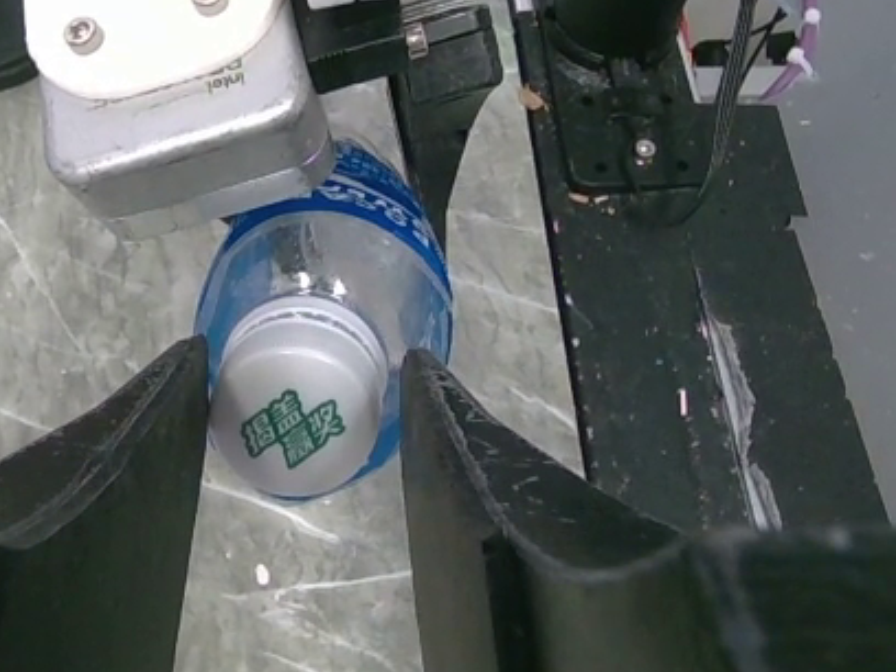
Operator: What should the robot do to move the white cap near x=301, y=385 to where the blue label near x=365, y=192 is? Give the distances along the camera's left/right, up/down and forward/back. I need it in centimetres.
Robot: Right by 1.2 cm, then up by 3.5 cm, then forward by 3.4 cm.
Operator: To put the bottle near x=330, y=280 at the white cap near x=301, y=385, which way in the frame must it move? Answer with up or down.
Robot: Down.
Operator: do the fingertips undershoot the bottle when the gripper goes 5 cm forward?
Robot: No.
